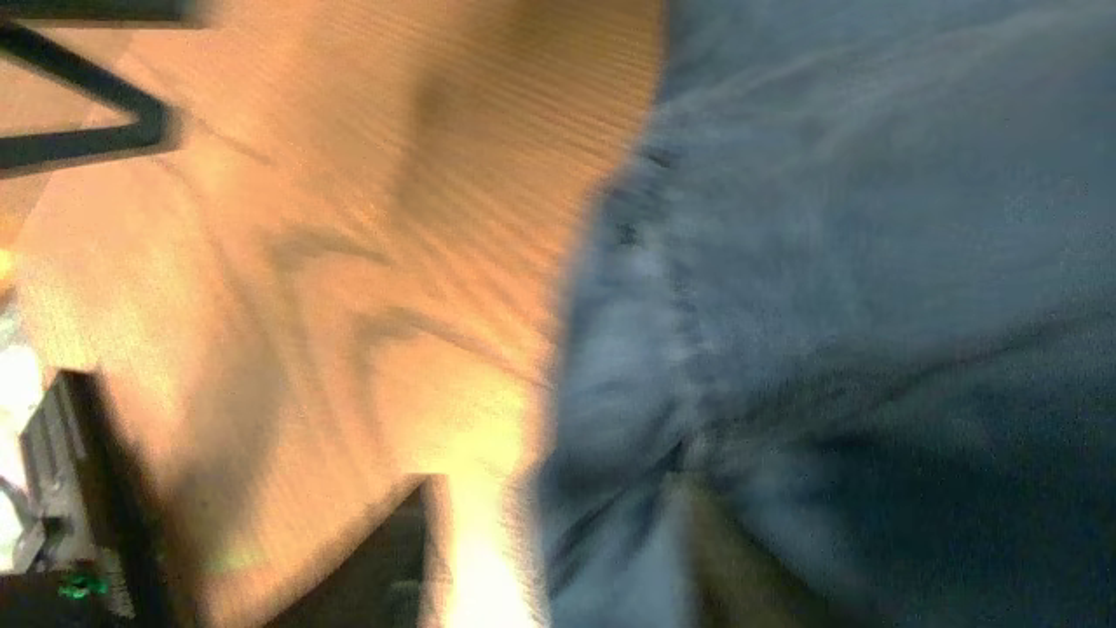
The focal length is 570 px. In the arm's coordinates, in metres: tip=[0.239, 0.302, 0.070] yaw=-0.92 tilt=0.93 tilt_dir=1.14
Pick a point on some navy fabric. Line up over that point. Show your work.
Navy fabric: at (839, 348)
Going straight down, the gripper lands at: (704, 521)
Offset right in the picture ~ 0.042 m
Offset up in the picture ~ 0.045 m
Picture right, in the arm's axes = (cos(yaw), sin(yaw)) = (cos(-0.92), sin(-0.92)) = (0.606, -0.796)
Picture up, in the arm's axes = (-sin(yaw), cos(yaw)) = (0.796, 0.606)
Move = offset right * picture right + offset up * picture up = 0.042 * (0.606, -0.796) + 0.045 * (0.796, 0.606) = (0.061, -0.006) m
Target = tip + move = (0.239, 0.302) + (0.061, -0.006) = (0.300, 0.296) m
Distance to move = sqrt(0.061**2 + (-0.006)**2) = 0.061 m
Lined up already (within 0.02 m)? 0.061 >= 0.02, so no
